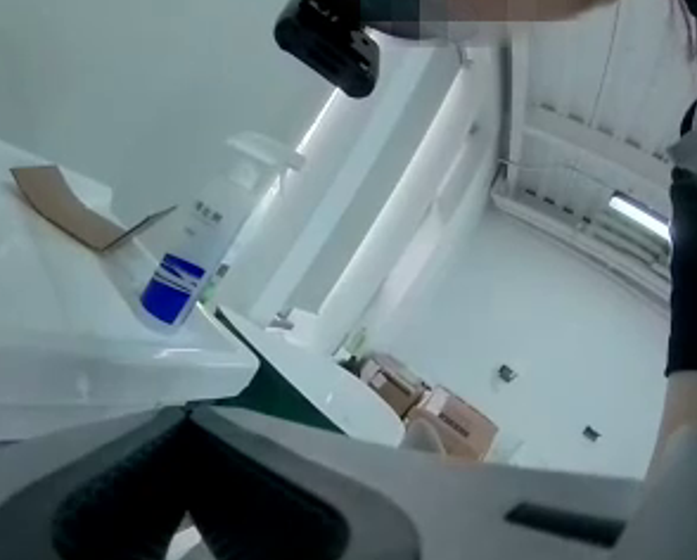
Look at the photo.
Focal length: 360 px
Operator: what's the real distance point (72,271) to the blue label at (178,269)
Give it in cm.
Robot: 13 cm.
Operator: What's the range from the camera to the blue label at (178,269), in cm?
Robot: 35 cm.
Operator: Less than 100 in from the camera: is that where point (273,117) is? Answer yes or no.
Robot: Yes.
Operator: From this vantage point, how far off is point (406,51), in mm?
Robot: 1399 mm.
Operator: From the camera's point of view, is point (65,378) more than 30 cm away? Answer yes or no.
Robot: No.
